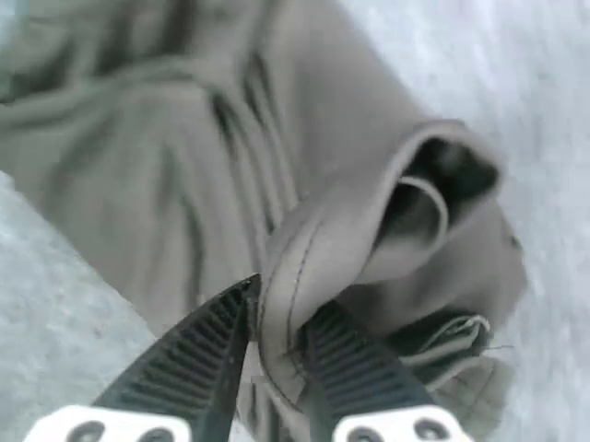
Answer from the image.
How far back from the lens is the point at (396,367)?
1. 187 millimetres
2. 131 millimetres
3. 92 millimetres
3
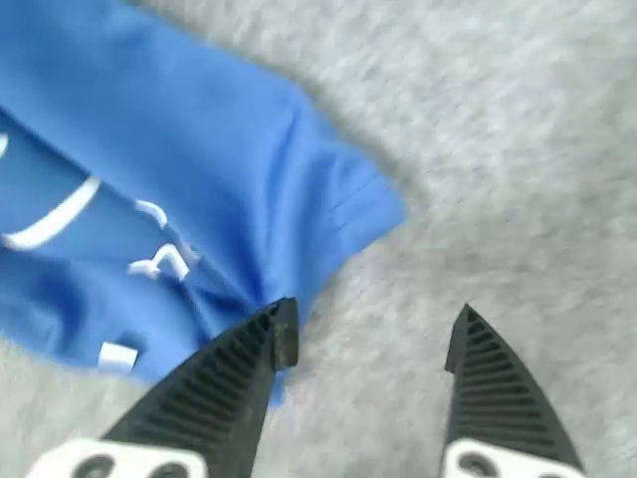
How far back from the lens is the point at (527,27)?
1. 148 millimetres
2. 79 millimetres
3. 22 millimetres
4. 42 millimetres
1
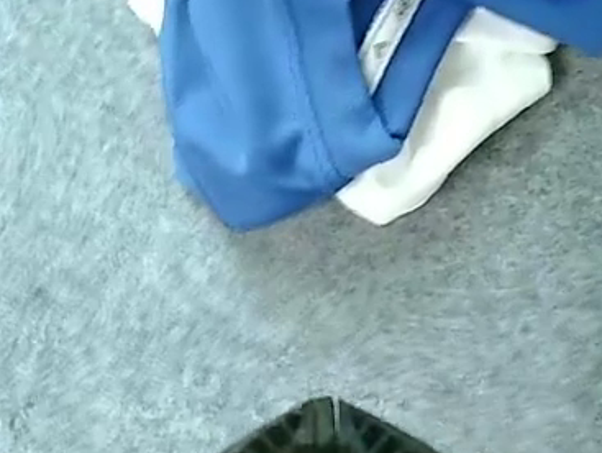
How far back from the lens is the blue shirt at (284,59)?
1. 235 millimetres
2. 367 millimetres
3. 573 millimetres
1
